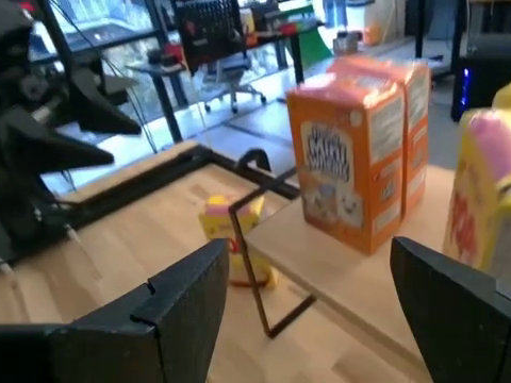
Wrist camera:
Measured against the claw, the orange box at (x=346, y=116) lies right.
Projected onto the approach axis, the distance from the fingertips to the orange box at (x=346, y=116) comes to 12 cm.
